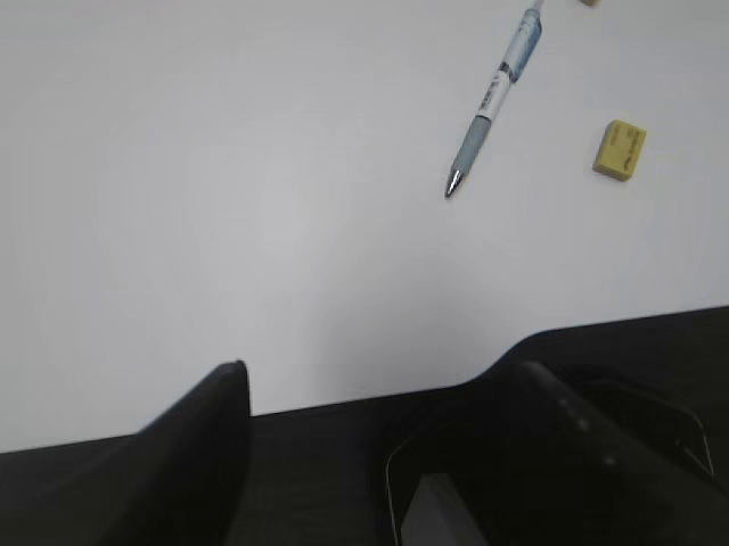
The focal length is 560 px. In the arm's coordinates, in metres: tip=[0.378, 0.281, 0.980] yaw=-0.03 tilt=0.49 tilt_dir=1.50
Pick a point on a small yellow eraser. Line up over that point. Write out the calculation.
Small yellow eraser: pixel (619, 154)
Spot straight below the gripper: (361, 349)
Error right in the picture ~ 0.156 m
Error up in the picture ~ 0.119 m
Picture right, in the arm's axes = (cos(yaw), sin(yaw)) = (cos(-0.03), sin(-0.03)) = (1.000, -0.030)
Picture up, in the arm's axes = (-sin(yaw), cos(yaw)) = (0.030, 1.000)
Move = error right * picture right + error up * picture up = 0.156 * (1.000, -0.030) + 0.119 * (0.030, 1.000) = (0.160, 0.114) m
Target = tip + move = (0.378, 0.281) + (0.160, 0.114) = (0.538, 0.395) m
Length of the move = sqrt(0.160**2 + 0.114**2) = 0.196 m
Lined up before moving (within 0.02 m)? 0.196 >= 0.02, so no
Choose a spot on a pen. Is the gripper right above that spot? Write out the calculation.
Pen: pixel (525, 40)
Spot straight below the gripper: (361, 349)
Error right in the picture ~ 0.103 m
Error up in the picture ~ 0.195 m
Picture right, in the arm's axes = (cos(yaw), sin(yaw)) = (cos(-0.03), sin(-0.03)) = (1.000, -0.030)
Picture up, in the arm's axes = (-sin(yaw), cos(yaw)) = (0.030, 1.000)
Move = error right * picture right + error up * picture up = 0.103 * (1.000, -0.030) + 0.195 * (0.030, 1.000) = (0.109, 0.192) m
Target = tip + move = (0.378, 0.281) + (0.109, 0.192) = (0.487, 0.473) m
Length of the move = sqrt(0.109**2 + 0.192**2) = 0.221 m
Lined up (within 0.02 m)? 0.221 >= 0.02, so no
